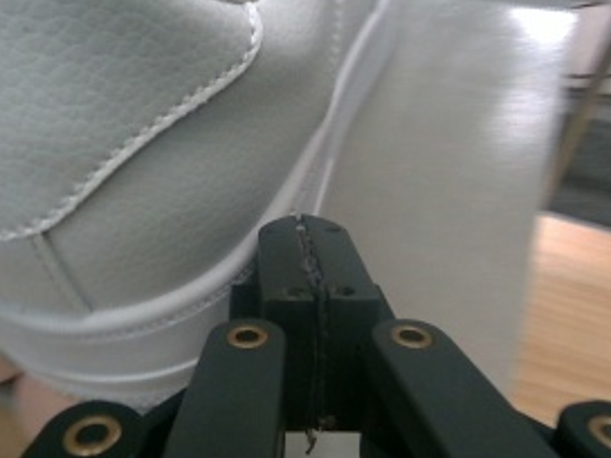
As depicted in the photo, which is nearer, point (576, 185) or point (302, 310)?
point (302, 310)

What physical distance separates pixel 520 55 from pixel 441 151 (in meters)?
0.07

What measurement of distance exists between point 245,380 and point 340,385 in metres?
0.02

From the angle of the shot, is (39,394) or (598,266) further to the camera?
(598,266)

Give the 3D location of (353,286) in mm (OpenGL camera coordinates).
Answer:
(8, -9, -82)

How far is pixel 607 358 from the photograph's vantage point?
326 mm

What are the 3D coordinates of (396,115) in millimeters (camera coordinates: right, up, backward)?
(36, 46, -201)

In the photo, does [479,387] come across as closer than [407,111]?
Yes

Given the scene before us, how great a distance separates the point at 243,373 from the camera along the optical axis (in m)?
0.06

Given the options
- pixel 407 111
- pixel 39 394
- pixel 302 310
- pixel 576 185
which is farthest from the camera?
pixel 576 185

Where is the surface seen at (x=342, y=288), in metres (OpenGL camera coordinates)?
(0.006, -0.010, -0.083)

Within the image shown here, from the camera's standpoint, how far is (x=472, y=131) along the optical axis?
7.57 inches

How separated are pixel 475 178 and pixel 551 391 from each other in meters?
0.20

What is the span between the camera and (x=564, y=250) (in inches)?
14.86

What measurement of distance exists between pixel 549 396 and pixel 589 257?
0.389 feet

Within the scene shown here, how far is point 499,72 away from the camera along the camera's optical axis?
21.2cm

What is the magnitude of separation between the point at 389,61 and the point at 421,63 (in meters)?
0.01

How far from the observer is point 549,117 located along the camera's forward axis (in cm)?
19.3

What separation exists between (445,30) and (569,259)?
8.66 inches

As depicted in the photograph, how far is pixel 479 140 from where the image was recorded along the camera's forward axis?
0.621ft

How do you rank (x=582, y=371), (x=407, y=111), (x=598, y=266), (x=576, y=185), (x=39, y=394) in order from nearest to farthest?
(x=407, y=111) → (x=39, y=394) → (x=582, y=371) → (x=598, y=266) → (x=576, y=185)

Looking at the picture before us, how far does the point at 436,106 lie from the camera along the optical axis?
7.96 inches

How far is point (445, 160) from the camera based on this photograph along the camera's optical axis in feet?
0.61
